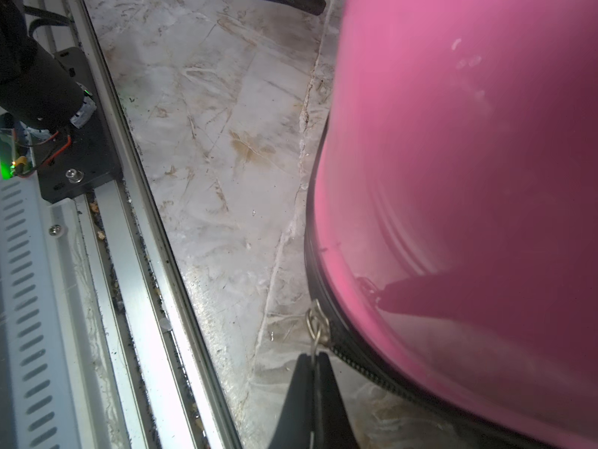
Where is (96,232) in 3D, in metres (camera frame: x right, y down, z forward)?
(-0.195, 0.008, 0.255)

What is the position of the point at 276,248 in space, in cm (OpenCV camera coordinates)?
(-2.0, 2.0, 23.3)

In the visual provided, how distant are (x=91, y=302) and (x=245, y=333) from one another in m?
0.136

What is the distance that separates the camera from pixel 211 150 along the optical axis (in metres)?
0.277

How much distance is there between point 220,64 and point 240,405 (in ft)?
1.138

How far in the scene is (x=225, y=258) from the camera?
233mm

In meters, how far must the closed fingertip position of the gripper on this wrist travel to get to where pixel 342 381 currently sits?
0.117

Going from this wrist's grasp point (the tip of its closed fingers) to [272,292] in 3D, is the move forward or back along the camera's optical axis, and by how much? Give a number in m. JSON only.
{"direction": "forward", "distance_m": 0.124}

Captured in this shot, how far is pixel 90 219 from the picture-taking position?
25.7cm

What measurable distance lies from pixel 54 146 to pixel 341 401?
1.155ft

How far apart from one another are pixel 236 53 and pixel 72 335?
330 mm

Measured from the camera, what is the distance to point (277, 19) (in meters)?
0.352

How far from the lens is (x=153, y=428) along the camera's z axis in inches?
7.50

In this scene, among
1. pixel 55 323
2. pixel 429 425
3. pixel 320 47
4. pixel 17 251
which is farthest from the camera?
pixel 320 47

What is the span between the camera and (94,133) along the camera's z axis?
0.281 meters

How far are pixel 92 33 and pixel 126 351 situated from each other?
0.399 m

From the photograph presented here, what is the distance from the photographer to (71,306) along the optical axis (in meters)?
0.224

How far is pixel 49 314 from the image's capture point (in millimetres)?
223

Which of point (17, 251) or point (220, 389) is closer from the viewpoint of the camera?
point (220, 389)

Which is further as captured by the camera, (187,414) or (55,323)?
(55,323)

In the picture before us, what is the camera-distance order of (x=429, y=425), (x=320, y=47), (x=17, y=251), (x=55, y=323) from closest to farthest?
(x=429, y=425) < (x=55, y=323) < (x=17, y=251) < (x=320, y=47)

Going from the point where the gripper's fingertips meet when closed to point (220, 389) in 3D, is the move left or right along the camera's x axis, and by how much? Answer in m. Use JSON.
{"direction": "left", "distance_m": 0.066}

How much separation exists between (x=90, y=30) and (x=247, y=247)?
0.385 metres

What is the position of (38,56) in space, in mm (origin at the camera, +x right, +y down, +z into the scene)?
(-238, -143, 243)

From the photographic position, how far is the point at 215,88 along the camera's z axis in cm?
31.0

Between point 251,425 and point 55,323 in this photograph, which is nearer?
point 251,425

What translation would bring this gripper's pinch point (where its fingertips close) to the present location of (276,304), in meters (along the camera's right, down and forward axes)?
(-0.025, 0.013, 0.120)
